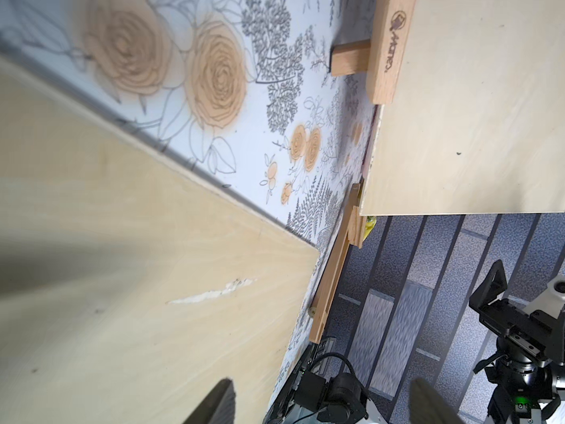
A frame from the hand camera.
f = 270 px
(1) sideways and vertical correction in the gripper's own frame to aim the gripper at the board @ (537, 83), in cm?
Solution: Go 18.8 cm right and 9.3 cm up.
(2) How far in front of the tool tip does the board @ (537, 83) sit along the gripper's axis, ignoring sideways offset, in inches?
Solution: The board @ (537, 83): 7.9 in.
